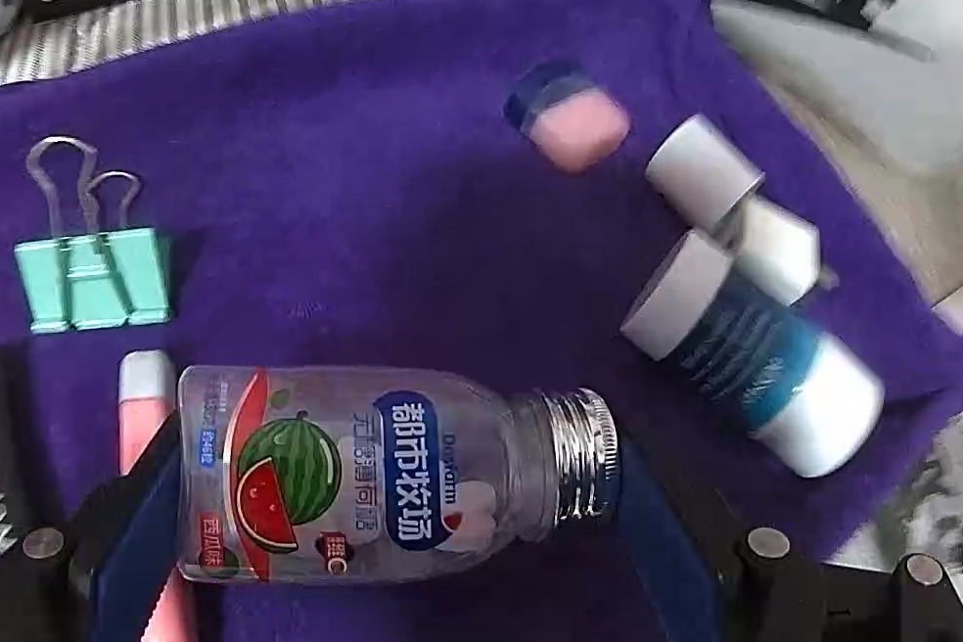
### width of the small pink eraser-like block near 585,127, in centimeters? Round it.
~2 centimeters

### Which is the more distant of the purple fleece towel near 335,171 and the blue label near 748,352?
the purple fleece towel

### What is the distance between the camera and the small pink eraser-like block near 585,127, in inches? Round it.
~7 inches

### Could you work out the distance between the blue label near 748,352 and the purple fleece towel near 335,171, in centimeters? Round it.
~13 centimeters

